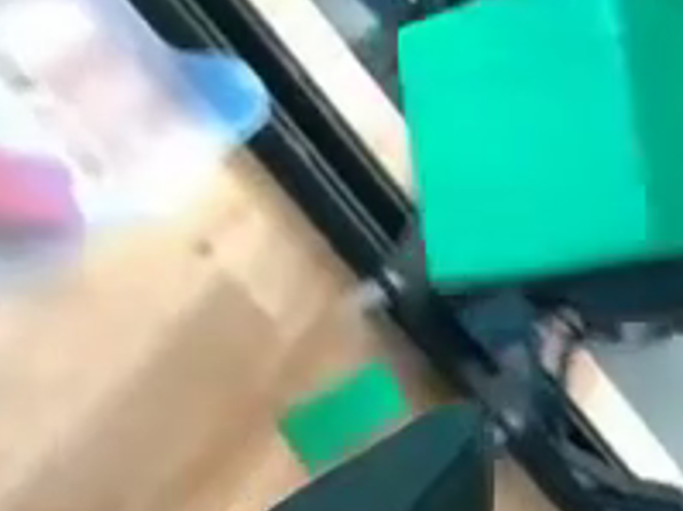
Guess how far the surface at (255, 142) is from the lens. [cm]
Close to 63.3 centimetres.
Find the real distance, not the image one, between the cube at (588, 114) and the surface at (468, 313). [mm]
Close to 518 millimetres.
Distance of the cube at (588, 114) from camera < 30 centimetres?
Yes
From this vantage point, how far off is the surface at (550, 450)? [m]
About 0.659 metres.
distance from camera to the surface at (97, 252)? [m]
Roughly 0.505 metres.
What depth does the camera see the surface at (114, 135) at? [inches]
Its depth is about 21.5 inches.
